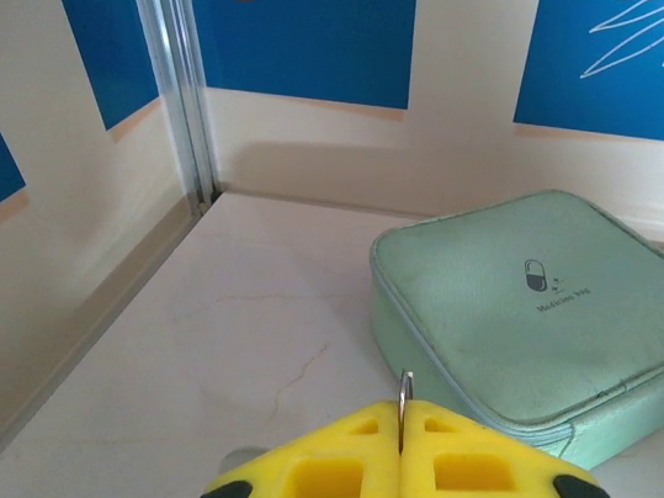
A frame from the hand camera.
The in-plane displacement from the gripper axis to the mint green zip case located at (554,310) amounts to 12.2 cm right and 13.7 cm down.
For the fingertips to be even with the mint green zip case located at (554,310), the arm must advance 25.3 cm.
